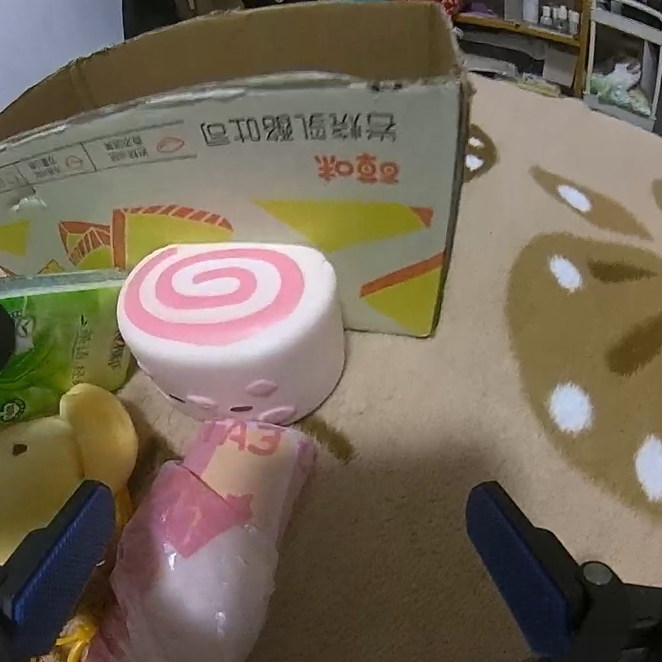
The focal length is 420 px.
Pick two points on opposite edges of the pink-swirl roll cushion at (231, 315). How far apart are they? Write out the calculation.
Real size ≈ 6.2 cm
Edges: (228, 416), (234, 243)
Size in pixels = √((234 − 228)² + (416 − 243)²) = 173 px
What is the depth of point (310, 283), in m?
0.132
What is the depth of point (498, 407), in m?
0.150
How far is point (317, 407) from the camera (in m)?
0.161
